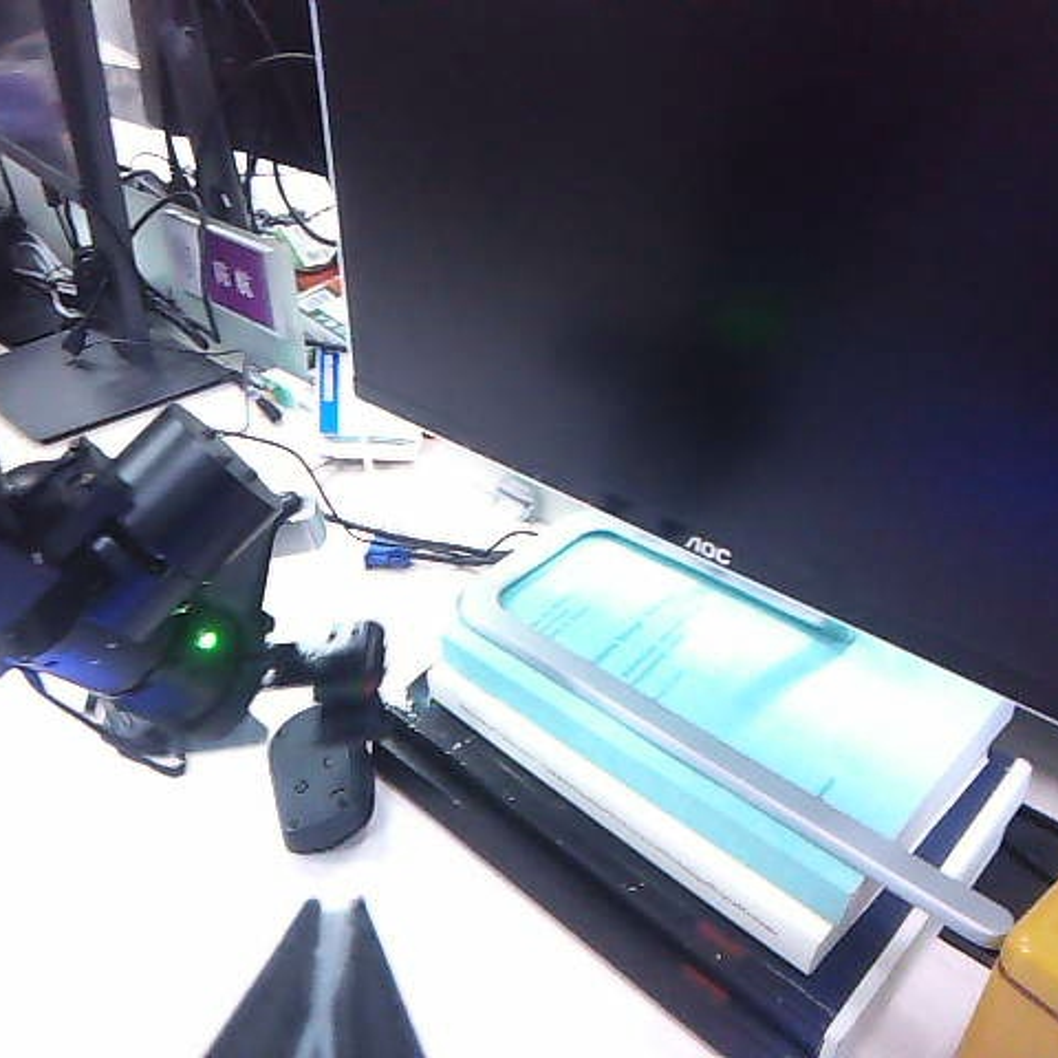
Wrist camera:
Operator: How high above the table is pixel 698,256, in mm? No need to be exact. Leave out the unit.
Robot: 336
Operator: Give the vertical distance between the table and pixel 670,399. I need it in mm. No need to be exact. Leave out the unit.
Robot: 268
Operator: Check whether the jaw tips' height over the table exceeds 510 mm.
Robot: no
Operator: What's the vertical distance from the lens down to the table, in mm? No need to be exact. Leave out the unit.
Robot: 493
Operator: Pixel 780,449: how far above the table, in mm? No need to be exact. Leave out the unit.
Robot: 263
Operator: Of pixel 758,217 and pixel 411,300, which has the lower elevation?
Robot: pixel 411,300
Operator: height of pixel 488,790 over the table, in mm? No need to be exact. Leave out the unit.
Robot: 46
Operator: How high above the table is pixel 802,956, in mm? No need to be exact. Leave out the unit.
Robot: 64
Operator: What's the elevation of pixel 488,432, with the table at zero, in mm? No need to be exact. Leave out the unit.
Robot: 204
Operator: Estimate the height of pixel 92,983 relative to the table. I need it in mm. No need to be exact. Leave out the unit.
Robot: 0
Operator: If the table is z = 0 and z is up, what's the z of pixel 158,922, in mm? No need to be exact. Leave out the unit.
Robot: 0
